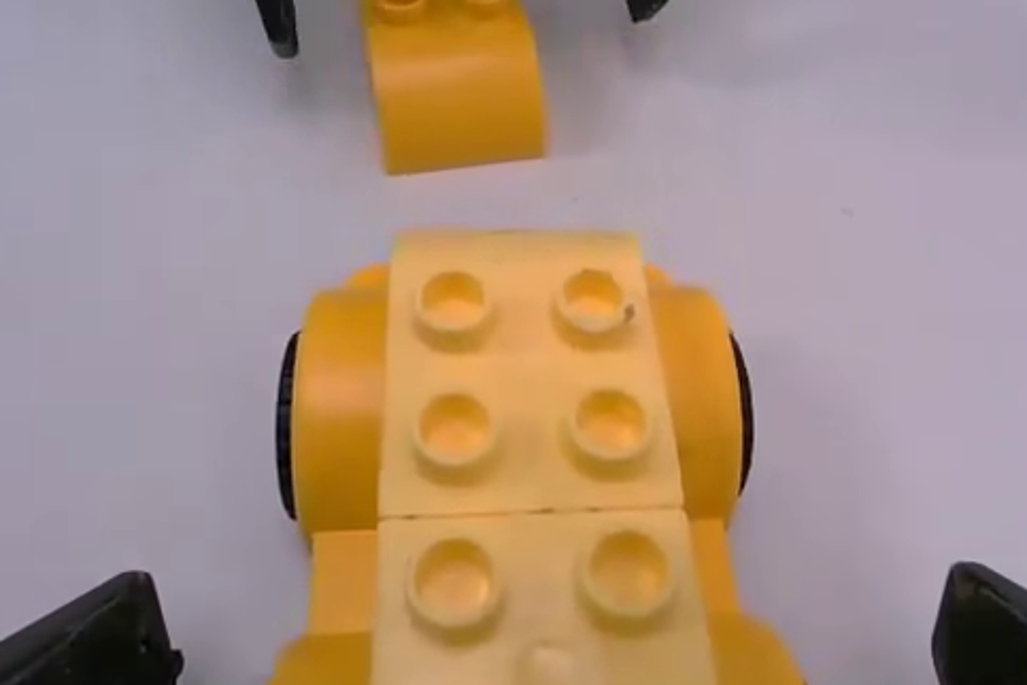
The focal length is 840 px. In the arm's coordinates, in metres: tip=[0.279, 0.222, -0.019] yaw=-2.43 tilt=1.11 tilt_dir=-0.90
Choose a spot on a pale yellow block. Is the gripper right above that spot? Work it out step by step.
Pale yellow block: pixel (541, 641)
Where the gripper would land: (553, 615)
Gap right in the image: about -0.002 m
Gap up in the image: about -0.007 m
Image right, in the arm's axes = (cos(yaw), sin(yaw)) = (cos(-2.43), sin(-2.43)) = (-0.757, -0.653)
Image up, in the arm's axes = (-sin(yaw), cos(yaw)) = (0.653, -0.757)
Move = gap right * image right + gap up * image up = -0.002 * (-0.757, -0.653) + (-0.007) * (0.653, -0.757) = (-0.003, 0.007) m
Goal = tip + move = (0.279, 0.222) + (-0.003, 0.007) = (0.276, 0.229) m
Length of the move = sqrt((-0.003)^2 + 0.007^2) = 0.008 m
Lined up (within 0.02 m)? 0.008 < 0.02, so yes
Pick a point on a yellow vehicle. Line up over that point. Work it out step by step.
Yellow vehicle: pixel (513, 418)
Where the gripper would land: (553, 615)
Gap right in the image: about -0.005 m
Gap up in the image: about 0.015 m
Image right, in the arm's axes = (cos(yaw), sin(yaw)) = (cos(-2.43), sin(-2.43)) = (-0.757, -0.653)
Image up, in the arm's axes = (-sin(yaw), cos(yaw)) = (0.653, -0.757)
Move = gap right * image right + gap up * image up = -0.005 * (-0.757, -0.653) + 0.015 * (0.653, -0.757) = (0.014, -0.008) m
Goal = tip + move = (0.279, 0.222) + (0.014, -0.008) = (0.293, 0.214) m
Length of the move = sqrt(0.014^2 + (-0.008)^2) = 0.016 m
Lined up before moving (within 0.02 m)? 0.016 < 0.02, so yes
